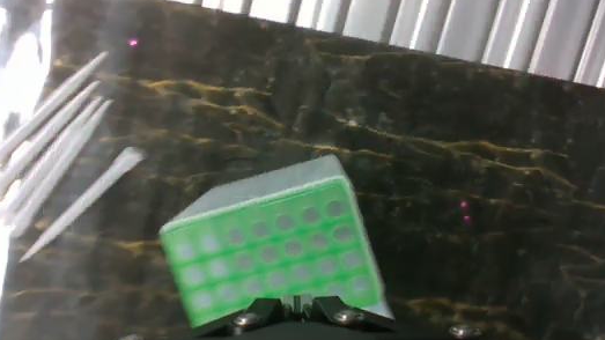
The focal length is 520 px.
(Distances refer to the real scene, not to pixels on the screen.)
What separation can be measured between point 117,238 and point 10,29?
203 mm

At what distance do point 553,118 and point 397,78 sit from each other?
14.4cm

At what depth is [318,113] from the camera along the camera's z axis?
463 mm

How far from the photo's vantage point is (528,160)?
472 millimetres

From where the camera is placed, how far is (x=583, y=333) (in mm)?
510

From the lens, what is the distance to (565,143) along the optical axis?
18.47 inches

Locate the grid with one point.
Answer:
[268,246]

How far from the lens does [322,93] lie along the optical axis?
45.9 cm

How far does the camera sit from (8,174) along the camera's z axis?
0.47 metres

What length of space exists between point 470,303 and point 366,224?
12.8 centimetres

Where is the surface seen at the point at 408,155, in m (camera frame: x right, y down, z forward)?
(0.096, -0.013, 0.471)

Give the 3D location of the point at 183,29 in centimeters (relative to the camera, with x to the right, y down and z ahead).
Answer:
(-10.2, -12.1, 44.7)

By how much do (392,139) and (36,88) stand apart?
0.32m

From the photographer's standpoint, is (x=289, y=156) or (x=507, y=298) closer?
(x=289, y=156)

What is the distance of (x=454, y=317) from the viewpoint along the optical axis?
1.659 feet

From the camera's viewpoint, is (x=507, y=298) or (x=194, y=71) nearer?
(x=194, y=71)

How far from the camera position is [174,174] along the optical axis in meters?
0.47
